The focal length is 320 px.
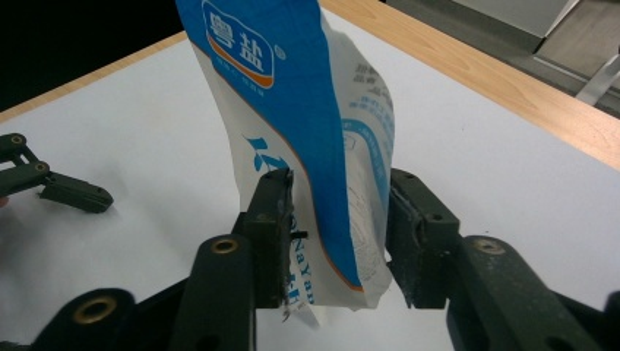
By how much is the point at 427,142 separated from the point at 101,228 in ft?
0.888

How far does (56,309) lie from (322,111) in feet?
0.765

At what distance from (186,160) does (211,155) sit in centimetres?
2.1

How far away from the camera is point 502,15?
1.387 meters

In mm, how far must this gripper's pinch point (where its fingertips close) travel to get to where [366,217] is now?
23

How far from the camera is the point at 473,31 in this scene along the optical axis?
146.4cm

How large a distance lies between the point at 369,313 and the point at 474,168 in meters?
0.150

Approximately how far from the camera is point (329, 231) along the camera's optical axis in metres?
0.086

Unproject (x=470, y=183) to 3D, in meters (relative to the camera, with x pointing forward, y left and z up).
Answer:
(0.256, -0.130, -0.007)

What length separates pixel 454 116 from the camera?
0.980 feet

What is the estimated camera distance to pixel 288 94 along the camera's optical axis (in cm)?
8.0

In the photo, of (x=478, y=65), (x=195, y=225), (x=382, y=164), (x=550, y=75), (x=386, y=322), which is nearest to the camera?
(x=382, y=164)

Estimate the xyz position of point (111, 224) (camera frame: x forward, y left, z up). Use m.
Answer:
(0.235, 0.147, -0.037)

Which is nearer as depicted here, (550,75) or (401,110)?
(401,110)

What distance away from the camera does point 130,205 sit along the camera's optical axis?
9.60 inches

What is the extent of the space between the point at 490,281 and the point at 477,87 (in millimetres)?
353

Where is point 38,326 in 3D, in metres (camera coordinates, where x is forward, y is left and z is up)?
(0.197, 0.169, -0.095)

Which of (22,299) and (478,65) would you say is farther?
(478,65)

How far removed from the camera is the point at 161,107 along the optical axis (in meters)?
0.302

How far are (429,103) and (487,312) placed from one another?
283 mm

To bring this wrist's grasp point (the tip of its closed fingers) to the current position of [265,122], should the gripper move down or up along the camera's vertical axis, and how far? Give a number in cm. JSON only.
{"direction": "up", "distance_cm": 2.3}

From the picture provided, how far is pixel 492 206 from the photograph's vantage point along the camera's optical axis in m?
0.245

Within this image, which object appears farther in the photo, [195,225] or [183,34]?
[183,34]

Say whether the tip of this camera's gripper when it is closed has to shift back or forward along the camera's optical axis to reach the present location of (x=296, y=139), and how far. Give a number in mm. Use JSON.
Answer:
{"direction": "back", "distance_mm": 24}

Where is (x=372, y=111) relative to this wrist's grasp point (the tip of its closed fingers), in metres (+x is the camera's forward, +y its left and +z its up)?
(-0.034, -0.007, 0.022)

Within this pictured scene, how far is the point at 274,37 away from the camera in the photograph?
0.234ft

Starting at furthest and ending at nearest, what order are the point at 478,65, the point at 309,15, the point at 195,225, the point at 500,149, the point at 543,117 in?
the point at 478,65 → the point at 543,117 → the point at 500,149 → the point at 195,225 → the point at 309,15
